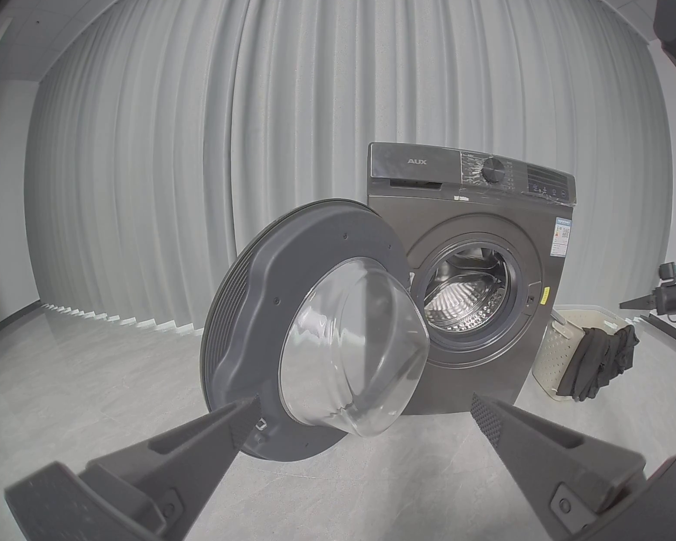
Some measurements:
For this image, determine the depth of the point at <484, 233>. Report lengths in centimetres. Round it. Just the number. 49
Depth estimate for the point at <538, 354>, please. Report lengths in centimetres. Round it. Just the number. 74
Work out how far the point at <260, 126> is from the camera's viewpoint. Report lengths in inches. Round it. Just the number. 38
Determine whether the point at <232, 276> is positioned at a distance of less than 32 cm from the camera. yes
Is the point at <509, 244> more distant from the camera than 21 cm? yes
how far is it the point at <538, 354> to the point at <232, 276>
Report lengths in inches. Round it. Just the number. 47
